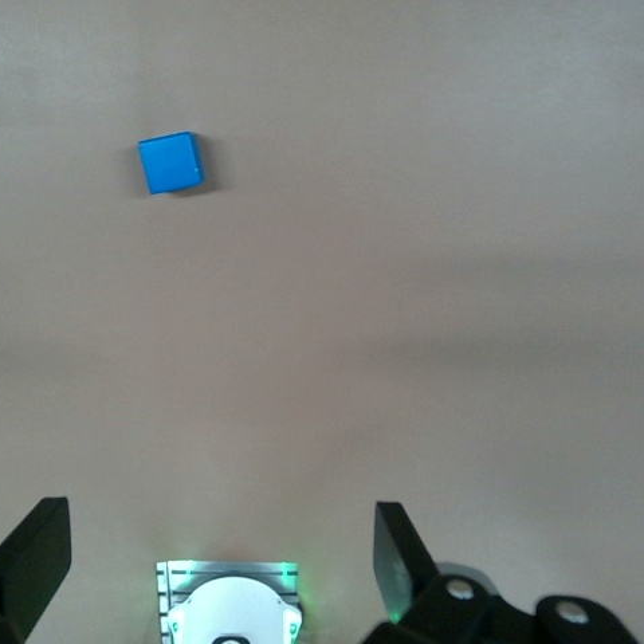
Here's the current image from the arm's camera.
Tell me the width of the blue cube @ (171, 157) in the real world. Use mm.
53
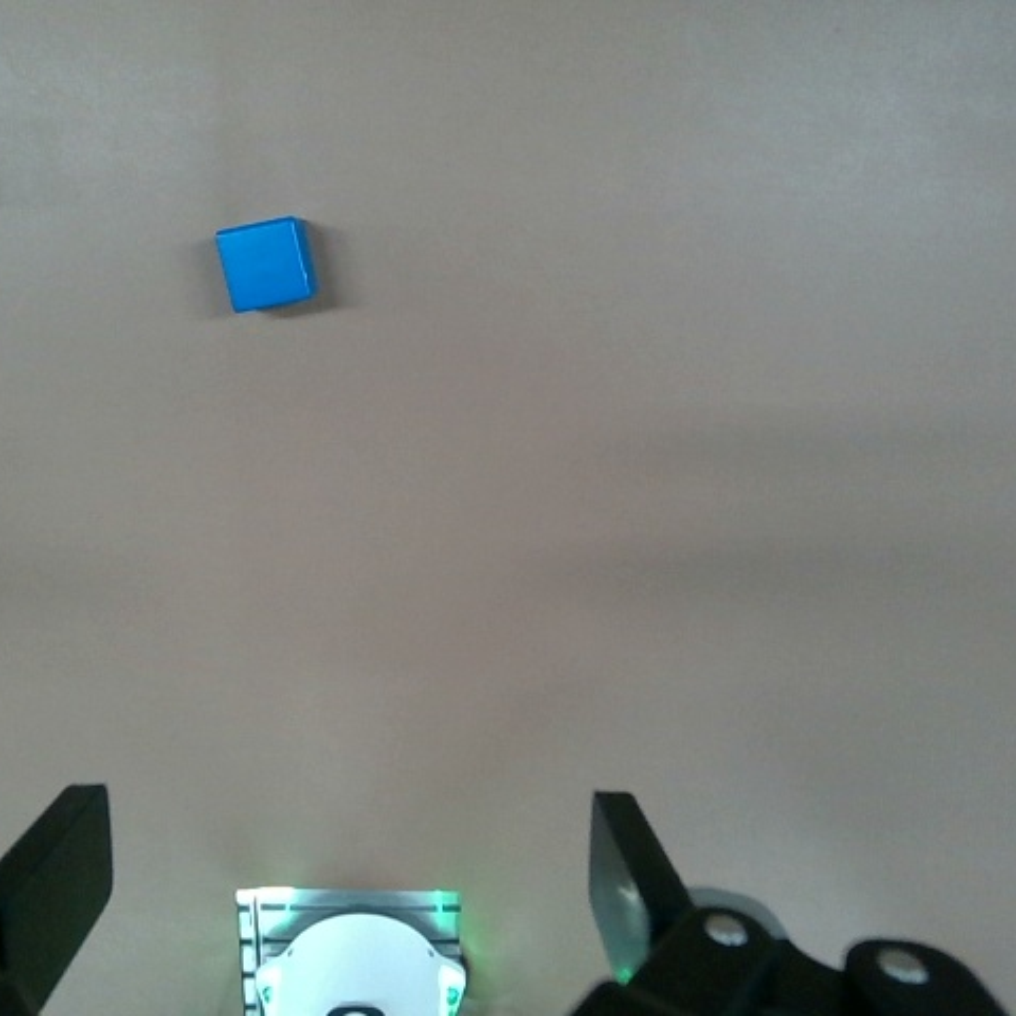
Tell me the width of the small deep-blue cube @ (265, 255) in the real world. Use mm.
53
